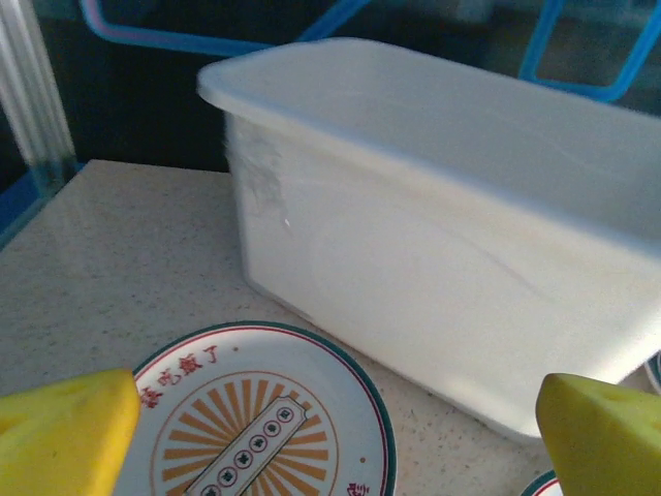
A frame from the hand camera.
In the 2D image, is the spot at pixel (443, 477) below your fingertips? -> yes
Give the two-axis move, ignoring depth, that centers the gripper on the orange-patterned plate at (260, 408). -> left by 5.0 cm and down by 14.6 cm
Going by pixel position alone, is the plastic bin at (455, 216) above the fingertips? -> yes
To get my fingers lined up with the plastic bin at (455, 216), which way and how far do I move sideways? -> right by 5.9 cm
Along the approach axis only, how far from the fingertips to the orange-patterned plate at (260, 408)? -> 12.2 cm
